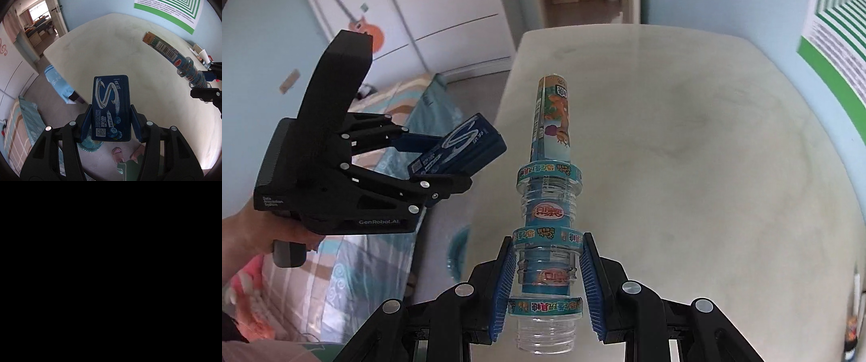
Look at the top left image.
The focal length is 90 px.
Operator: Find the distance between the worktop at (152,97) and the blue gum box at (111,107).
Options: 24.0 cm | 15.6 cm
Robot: 15.6 cm
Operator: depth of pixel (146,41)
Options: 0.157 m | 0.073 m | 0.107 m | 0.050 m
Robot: 0.107 m
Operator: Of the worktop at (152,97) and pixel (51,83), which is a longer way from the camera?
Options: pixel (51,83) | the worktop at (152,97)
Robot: pixel (51,83)
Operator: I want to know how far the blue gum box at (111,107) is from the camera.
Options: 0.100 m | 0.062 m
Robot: 0.100 m
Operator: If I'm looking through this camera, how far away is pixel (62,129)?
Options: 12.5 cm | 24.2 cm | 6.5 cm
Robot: 6.5 cm
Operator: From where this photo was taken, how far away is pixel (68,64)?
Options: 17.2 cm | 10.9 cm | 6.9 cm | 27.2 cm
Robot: 27.2 cm
